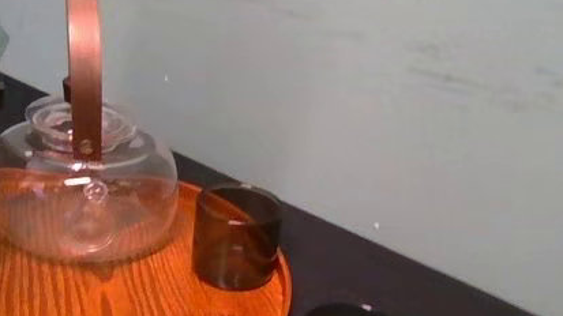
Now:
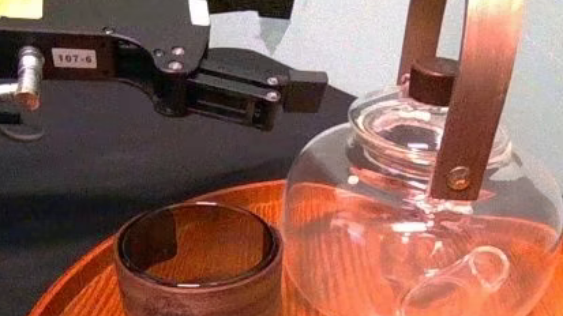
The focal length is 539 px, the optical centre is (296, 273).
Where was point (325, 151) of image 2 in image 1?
[12, 139]
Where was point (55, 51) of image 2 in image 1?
out of view
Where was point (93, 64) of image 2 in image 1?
out of view
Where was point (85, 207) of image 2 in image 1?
out of view
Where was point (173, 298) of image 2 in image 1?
out of view
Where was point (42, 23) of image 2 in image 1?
out of view
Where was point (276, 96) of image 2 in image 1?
out of view
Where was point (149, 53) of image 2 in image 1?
out of view
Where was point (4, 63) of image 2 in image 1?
out of view
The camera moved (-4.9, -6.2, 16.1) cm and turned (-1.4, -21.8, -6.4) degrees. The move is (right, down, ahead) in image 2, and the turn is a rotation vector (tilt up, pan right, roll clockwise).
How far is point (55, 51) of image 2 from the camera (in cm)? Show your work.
Same point in image 1: out of view, so can't triangulate
Depth by eye ≈ 23.0 cm
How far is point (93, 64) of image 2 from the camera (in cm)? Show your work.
Same point in image 1: out of view, so can't triangulate
Depth by eye ≈ 23.7 cm
